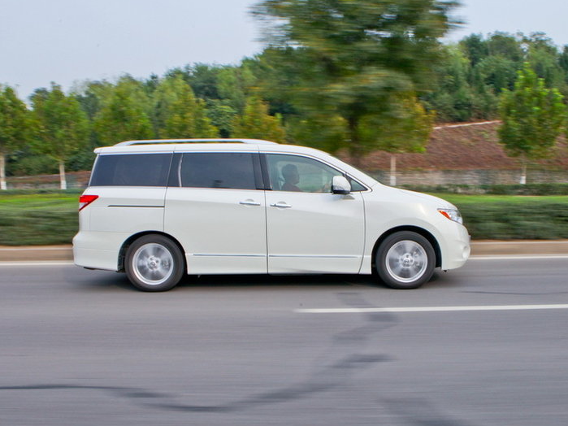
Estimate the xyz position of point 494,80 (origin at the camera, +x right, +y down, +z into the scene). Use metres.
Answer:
(23.15, -14.62, 71.57)

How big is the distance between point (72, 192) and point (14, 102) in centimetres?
1767

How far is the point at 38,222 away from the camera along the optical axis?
11752 millimetres

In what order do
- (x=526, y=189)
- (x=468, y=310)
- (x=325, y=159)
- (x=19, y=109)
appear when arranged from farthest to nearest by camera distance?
(x=19, y=109), (x=526, y=189), (x=325, y=159), (x=468, y=310)

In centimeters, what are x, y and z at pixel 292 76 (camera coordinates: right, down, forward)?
(16, -266, 1294)

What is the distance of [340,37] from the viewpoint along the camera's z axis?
39.7ft

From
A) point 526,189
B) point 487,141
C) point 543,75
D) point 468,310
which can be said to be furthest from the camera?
point 543,75

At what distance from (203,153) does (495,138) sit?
53540 millimetres

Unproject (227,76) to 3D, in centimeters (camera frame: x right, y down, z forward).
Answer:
(-628, -1534, 7494)

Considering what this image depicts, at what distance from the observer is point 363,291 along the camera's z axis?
8.16m

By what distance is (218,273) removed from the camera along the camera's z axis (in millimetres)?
8187

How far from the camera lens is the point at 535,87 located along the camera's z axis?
1496 inches

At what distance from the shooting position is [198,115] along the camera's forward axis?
4408cm

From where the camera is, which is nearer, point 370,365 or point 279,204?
point 370,365

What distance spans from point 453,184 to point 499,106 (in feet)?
31.5

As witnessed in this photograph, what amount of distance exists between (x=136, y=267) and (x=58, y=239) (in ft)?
13.3

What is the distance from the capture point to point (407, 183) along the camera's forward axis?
40583 mm

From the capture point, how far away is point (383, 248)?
26.6 feet

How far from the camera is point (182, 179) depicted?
8.40 meters

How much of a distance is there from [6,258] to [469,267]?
7553mm

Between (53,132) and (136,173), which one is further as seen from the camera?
(53,132)

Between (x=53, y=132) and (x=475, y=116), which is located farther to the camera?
(x=475, y=116)

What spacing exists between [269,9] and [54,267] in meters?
6.14
